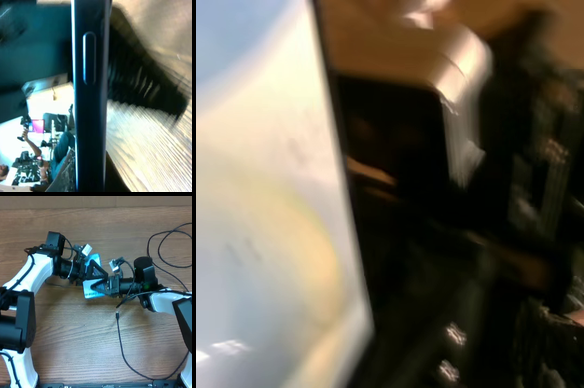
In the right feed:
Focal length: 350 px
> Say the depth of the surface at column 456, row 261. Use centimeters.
Roughly 11.2 centimeters
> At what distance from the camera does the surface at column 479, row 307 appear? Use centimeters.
Roughly 10.4 centimeters
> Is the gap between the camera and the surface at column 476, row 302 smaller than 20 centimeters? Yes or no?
Yes
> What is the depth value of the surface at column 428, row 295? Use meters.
Roughly 0.104 meters
